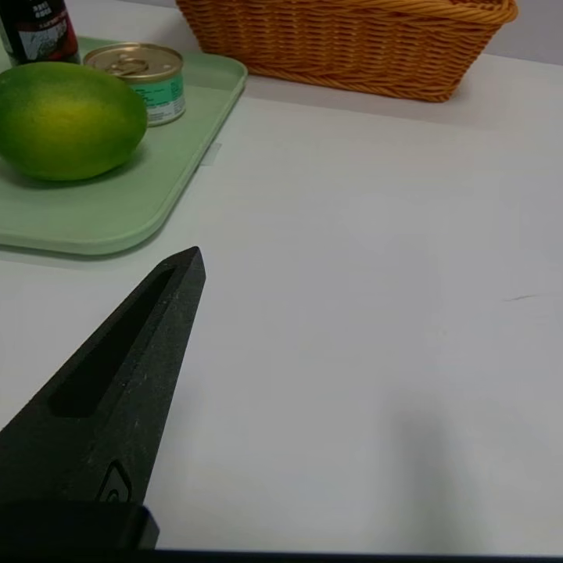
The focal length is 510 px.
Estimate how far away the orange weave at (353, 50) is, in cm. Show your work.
Real span ≈ 23.9 cm
Edge pixels: (203, 50), (482, 50)
Span in pixels = 482 − 203 = 279 px
Distance = focal length × real span / span in pixels = 510 × 23.9 / 279 = 43.7 cm
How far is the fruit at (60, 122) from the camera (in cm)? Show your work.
Real span ≈ 6.3 cm
Edge pixels: (49, 179), (73, 64)
Span in pixels = √((73 − 49)² + (179 − 64)²) = 117 px
Distance = focal length × real span / span in pixels = 510 × 6.3 / 117 = 27.5 cm
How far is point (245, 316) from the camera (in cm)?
23.8
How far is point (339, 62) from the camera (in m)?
0.43
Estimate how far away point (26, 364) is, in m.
0.20
